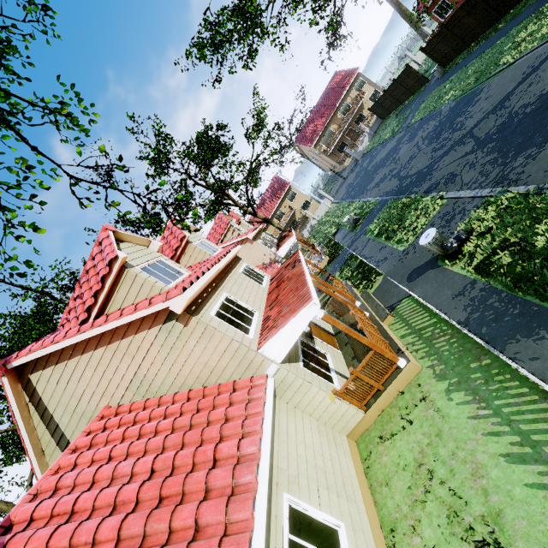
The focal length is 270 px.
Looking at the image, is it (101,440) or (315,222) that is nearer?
(101,440)

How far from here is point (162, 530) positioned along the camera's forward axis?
4133mm

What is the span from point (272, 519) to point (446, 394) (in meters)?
4.46

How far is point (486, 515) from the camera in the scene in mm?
4371

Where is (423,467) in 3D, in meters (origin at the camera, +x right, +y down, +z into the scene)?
(3.11, 4.04, 5.70)

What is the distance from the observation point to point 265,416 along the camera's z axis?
19.6 ft

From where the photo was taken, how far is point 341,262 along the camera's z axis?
18.8 m

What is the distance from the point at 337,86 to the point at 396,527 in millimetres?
54610

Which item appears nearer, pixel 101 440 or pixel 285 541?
pixel 285 541

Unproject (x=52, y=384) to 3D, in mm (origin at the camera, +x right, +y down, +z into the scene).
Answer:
(-6251, 3107, 7738)

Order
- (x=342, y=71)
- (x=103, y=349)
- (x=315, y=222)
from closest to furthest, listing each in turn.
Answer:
1. (x=103, y=349)
2. (x=315, y=222)
3. (x=342, y=71)

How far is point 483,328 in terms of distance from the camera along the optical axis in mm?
6348

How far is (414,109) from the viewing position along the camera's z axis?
953 inches

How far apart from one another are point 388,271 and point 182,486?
34.6ft

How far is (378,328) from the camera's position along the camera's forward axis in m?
9.33

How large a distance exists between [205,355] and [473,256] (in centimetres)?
809

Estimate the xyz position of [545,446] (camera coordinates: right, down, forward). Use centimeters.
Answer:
(420, 267, 425)

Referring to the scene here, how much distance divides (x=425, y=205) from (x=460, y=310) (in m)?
6.73

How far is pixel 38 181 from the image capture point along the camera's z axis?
27.4ft

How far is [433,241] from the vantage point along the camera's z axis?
860 cm

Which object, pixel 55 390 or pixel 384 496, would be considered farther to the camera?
pixel 55 390

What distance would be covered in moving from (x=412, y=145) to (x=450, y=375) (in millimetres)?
18140

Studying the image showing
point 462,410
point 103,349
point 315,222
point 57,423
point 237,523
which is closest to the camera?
point 237,523
